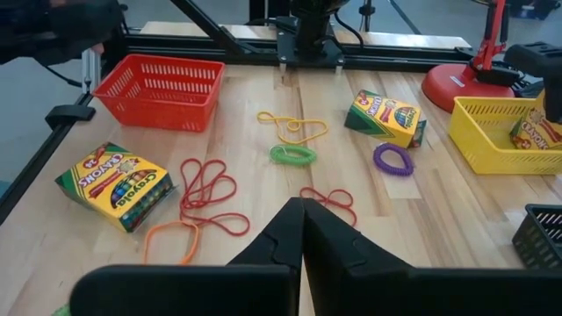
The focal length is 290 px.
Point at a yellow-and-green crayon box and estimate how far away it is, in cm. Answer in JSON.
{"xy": [383, 118], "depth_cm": 41.4}
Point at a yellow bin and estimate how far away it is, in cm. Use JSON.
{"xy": [485, 118], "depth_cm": 43.1}
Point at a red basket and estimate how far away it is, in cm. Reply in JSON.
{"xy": [156, 92], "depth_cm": 46.0}
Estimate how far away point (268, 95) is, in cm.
48.3
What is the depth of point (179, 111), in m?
0.372
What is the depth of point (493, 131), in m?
0.444
